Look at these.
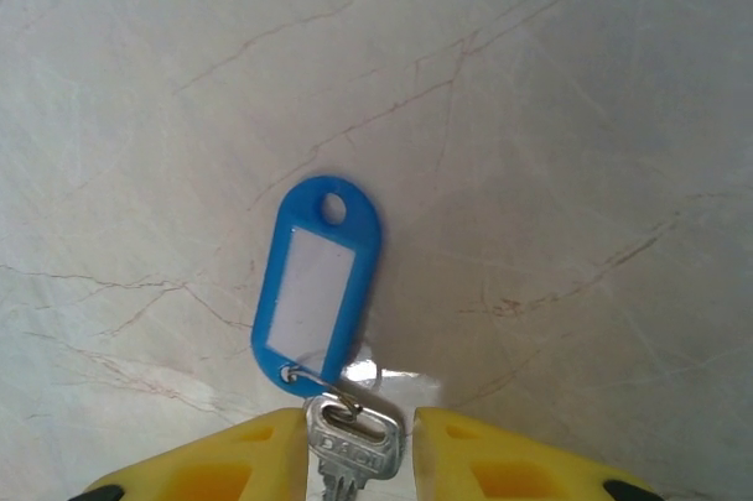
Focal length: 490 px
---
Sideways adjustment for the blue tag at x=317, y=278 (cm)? 0.8 centimetres left or so.
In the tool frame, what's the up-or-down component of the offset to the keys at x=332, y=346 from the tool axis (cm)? Looks like 1.0 centimetres up.
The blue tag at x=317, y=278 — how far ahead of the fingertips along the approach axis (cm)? Around 1.7 centimetres forward.
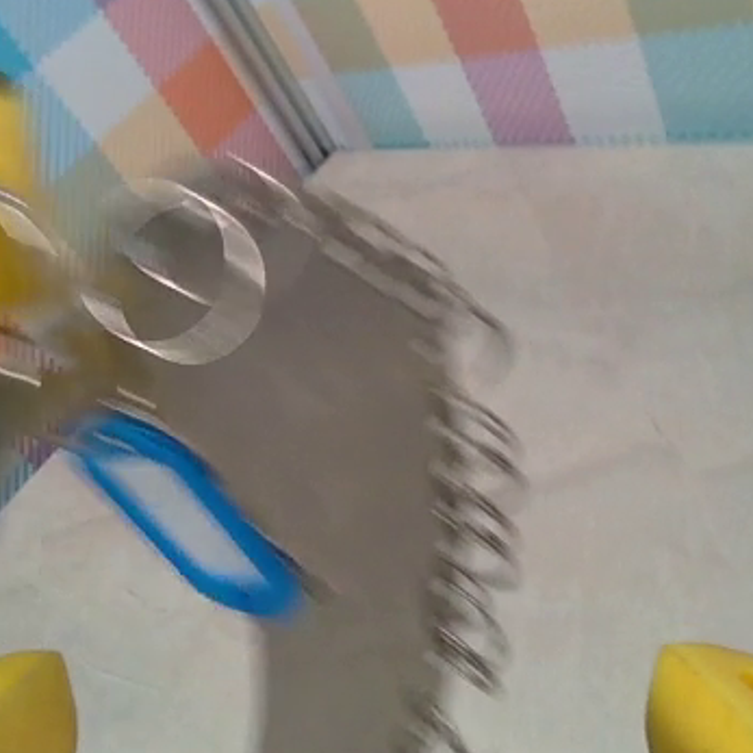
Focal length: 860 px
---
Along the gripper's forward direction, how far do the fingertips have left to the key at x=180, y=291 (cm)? Approximately 4.4 centimetres.
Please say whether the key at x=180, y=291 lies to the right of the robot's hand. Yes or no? No.
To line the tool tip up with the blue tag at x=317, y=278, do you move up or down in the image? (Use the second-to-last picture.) Up, in the camera frame.
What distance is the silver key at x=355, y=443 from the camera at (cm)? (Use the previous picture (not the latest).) I'd say 10.7 centimetres.
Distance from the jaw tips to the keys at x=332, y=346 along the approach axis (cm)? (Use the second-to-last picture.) The keys at x=332, y=346: 1.4 centimetres.
